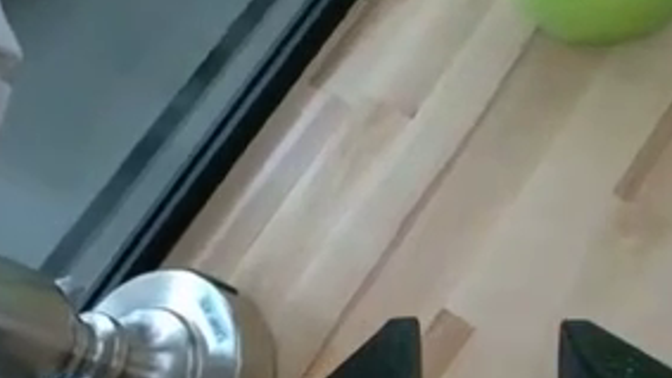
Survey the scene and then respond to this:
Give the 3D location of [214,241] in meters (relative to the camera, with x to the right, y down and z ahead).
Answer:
(-0.075, 0.033, 0.495)

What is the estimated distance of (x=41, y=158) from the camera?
2.061 meters

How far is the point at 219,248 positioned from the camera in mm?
491

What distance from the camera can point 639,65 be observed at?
0.405 metres

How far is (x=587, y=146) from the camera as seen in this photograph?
1.312 ft

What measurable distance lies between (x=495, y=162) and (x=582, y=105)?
0.057m

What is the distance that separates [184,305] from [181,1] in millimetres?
1751

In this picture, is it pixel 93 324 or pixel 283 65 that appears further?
pixel 283 65

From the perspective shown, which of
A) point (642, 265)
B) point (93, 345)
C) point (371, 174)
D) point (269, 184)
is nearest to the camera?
point (642, 265)

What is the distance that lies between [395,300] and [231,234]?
0.128 meters

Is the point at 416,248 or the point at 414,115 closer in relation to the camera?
the point at 416,248

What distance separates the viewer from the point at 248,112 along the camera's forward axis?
1.665 ft

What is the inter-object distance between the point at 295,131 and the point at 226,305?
0.422 ft

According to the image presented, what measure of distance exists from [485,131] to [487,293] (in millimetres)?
97

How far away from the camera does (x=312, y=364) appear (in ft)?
1.385

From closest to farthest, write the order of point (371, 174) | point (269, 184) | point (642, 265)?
point (642, 265)
point (371, 174)
point (269, 184)

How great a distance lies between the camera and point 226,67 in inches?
73.69

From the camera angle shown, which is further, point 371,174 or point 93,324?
point 371,174

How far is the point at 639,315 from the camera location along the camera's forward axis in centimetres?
34.9

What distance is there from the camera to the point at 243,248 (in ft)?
1.579

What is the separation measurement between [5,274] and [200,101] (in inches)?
60.80

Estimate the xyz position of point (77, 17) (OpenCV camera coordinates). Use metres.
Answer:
(-0.716, -0.477, 2.262)

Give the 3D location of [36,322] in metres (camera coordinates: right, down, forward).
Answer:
(-0.131, 0.059, 0.353)
